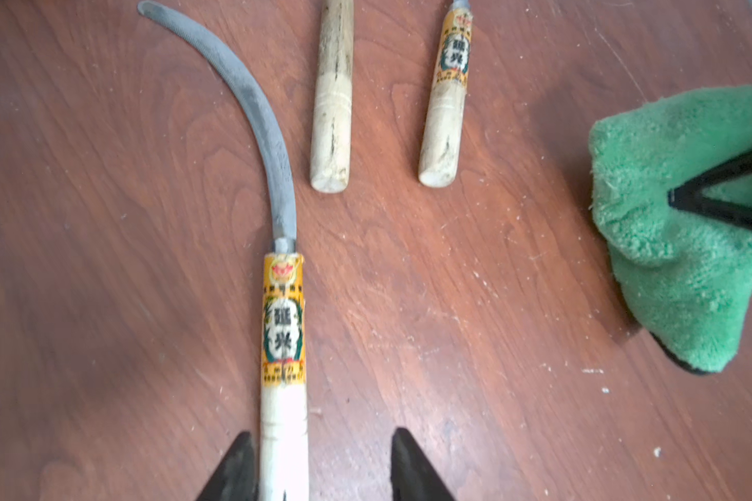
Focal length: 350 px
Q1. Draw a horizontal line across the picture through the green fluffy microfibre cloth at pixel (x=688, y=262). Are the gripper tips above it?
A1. no

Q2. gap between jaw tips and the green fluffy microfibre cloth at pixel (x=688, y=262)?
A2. 253 mm

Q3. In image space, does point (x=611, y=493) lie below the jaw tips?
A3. yes

